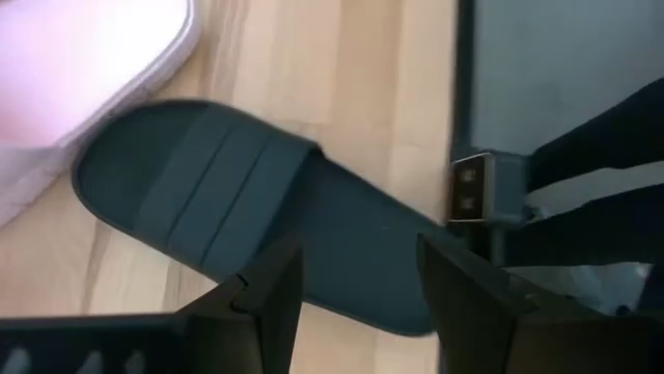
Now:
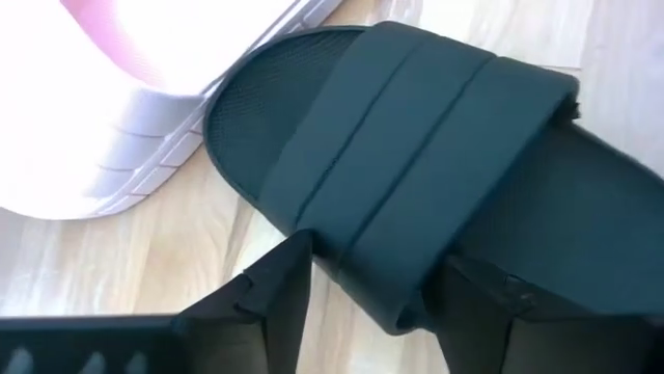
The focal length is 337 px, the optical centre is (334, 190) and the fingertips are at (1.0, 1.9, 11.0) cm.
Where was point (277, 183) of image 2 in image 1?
[148, 215]
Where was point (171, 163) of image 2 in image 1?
[22, 202]
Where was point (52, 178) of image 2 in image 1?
out of view
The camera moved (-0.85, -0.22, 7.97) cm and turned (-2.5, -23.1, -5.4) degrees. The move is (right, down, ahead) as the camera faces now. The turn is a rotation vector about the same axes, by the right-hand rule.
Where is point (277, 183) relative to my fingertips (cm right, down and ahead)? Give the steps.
Same point in image 1: (148, 215)
Lens distortion: too large to triangulate
Estimated depth ≈ 11.5 cm
Right of the camera = (x - centre x) × depth / focal length = (277 - 334) × 11.5 / 337 = -1.9 cm
Down from the camera = (y - centre y) × depth / focal length = (183 - 190) × 11.5 / 337 = -0.2 cm
From the fingertips = (right, down, depth) - fingertips = (-1.9, -0.2, 11.5) - (1.0, 1.9, 11.0) = (-2.9, -2.1, 0.5) cm
Between the fingers? no
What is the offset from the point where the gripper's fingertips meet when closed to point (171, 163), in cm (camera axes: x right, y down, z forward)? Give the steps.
Same point in image 1: (22, 202)
Lens distortion: too large to triangulate
Estimated depth ≈ 17.0 cm
Right of the camera = (x - centre x) × depth / focal length = (171 - 334) × 17.0 / 337 = -8.2 cm
Down from the camera = (y - centre y) × depth / focal length = (163 - 190) × 17.0 / 337 = -1.4 cm
From the fingertips = (right, down, depth) - fingertips = (-8.2, -1.4, 17.0) - (1.0, 1.9, 11.0) = (-9.2, -3.3, 6.0) cm
Between the fingers? no
